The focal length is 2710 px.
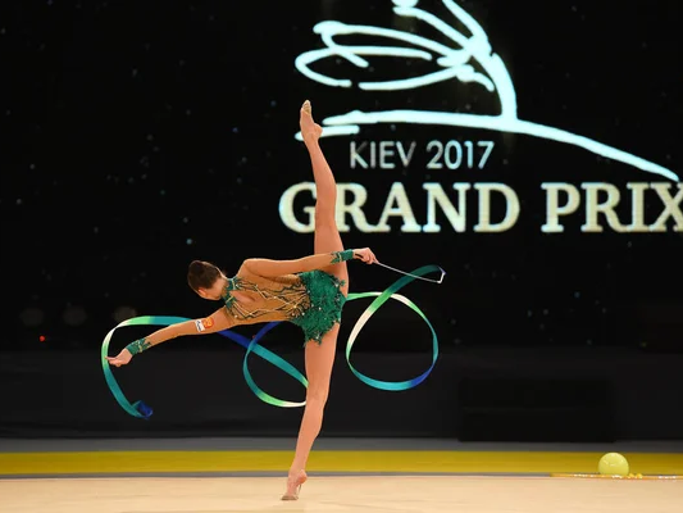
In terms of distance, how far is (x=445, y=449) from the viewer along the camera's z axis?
1933 cm

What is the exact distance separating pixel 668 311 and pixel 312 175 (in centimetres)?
285

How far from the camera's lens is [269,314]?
13.9m

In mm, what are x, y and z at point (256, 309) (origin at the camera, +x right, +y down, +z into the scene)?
(-430, 271, 13770)

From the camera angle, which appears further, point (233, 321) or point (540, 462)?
point (540, 462)

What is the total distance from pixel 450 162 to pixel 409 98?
58 cm

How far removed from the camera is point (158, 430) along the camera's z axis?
67.4 ft

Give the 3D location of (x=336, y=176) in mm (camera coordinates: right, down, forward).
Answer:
(-38, -598, 20214)

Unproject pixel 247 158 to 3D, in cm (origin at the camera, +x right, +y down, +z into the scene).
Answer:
(-70, -74, 2038)

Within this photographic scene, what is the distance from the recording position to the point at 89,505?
13.4 metres

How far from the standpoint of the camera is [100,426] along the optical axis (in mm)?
20490

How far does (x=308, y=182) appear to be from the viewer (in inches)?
799

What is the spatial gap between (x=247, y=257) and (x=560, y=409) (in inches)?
102

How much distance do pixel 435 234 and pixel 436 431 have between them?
1492 mm

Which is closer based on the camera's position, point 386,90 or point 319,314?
point 319,314

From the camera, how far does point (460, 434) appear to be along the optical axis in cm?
1999

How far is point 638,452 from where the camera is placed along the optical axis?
19.2m

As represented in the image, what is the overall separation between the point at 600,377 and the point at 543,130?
189 centimetres

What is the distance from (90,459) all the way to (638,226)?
183 inches

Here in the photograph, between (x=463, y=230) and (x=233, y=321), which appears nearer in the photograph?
(x=233, y=321)

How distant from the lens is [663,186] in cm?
2022
